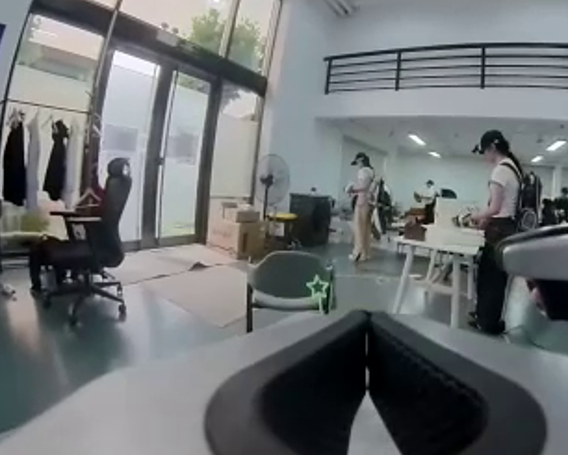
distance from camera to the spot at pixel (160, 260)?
Approx. 134.2 inches

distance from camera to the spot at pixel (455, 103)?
Approx. 142.8 inches

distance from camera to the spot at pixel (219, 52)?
Approx. 150.7 inches

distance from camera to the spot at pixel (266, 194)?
Approx. 174.7 inches

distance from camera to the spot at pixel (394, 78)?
Approx. 170.9 inches

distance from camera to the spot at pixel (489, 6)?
Approx. 118.9 inches

